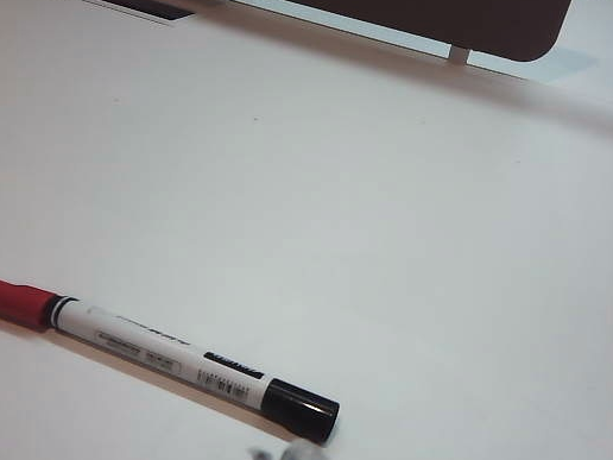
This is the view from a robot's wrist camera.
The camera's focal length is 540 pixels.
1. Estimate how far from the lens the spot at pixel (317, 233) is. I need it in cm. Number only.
34.9
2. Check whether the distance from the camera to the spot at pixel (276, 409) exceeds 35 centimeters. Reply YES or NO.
NO.
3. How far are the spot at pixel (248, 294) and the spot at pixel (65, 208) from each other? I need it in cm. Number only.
13.3
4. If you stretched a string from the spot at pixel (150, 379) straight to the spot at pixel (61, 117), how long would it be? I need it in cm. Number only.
27.5
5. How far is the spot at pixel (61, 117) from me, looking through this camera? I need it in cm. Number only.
43.5
